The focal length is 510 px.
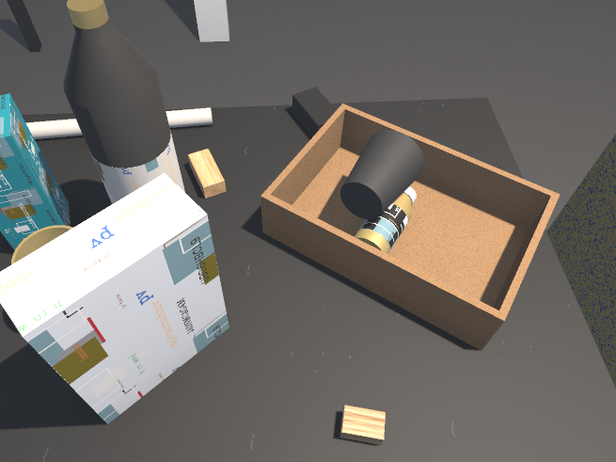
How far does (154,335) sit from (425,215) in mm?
391

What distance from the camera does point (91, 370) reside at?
1.434ft

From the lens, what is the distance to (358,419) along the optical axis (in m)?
0.516

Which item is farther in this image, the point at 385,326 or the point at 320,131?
the point at 320,131

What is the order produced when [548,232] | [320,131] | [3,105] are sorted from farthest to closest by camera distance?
[548,232] > [320,131] > [3,105]

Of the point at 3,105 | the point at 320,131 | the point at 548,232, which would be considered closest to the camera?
the point at 3,105

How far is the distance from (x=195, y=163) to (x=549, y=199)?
0.456m

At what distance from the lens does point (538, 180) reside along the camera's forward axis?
5.952 feet

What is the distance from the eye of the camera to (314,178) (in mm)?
728

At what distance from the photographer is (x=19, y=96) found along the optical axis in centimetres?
197.8

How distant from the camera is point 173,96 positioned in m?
2.008

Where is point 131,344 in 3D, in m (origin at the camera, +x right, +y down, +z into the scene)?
(-0.160, 0.103, 0.458)

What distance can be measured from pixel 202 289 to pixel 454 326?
0.286 metres

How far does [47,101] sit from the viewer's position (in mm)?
1967

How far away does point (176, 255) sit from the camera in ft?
1.386

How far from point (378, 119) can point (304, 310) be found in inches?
10.95

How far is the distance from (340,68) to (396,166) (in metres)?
1.655

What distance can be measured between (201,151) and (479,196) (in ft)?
1.259

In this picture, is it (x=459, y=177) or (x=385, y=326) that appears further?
(x=459, y=177)

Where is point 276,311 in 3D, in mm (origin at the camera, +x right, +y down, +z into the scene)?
(-38, 96, 606)

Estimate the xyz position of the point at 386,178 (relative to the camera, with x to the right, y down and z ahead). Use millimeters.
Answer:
(91, -61, 597)

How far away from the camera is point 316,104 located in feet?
2.535
